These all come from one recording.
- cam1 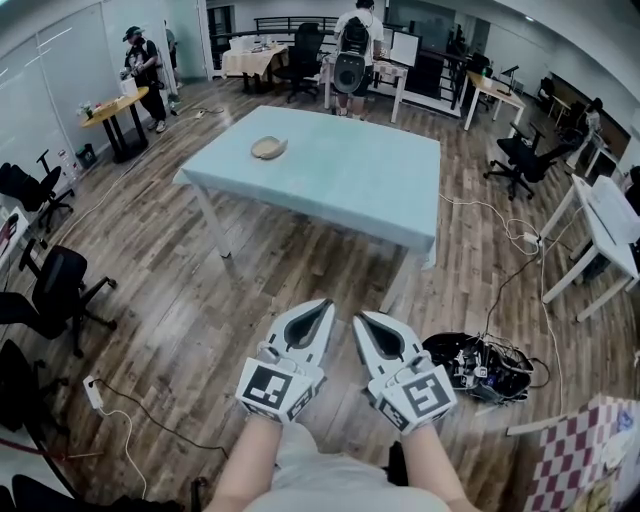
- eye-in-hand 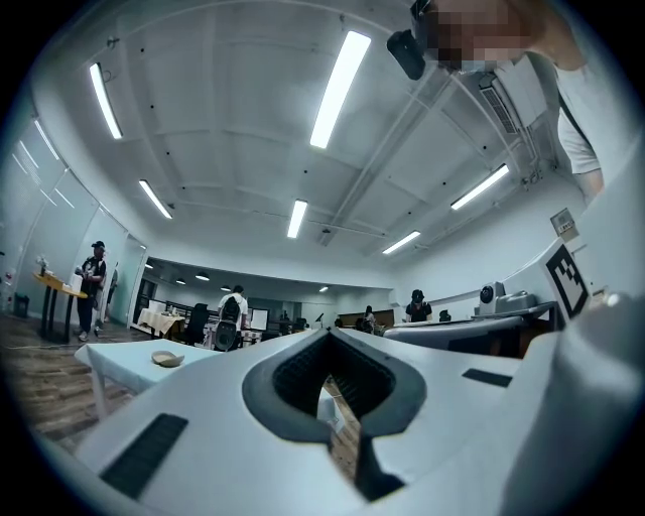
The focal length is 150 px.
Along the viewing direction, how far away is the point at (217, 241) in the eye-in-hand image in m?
3.84 meters
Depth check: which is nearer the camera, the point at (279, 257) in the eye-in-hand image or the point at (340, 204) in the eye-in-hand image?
the point at (340, 204) in the eye-in-hand image
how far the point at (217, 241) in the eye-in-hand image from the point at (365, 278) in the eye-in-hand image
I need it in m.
4.73 meters
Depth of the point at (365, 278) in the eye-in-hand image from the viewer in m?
4.95 meters
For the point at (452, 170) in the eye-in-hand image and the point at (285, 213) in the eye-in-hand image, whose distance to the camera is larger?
the point at (285, 213) in the eye-in-hand image
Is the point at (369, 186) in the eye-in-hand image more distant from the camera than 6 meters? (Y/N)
N
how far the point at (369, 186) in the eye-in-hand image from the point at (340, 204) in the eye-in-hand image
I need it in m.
0.90 meters
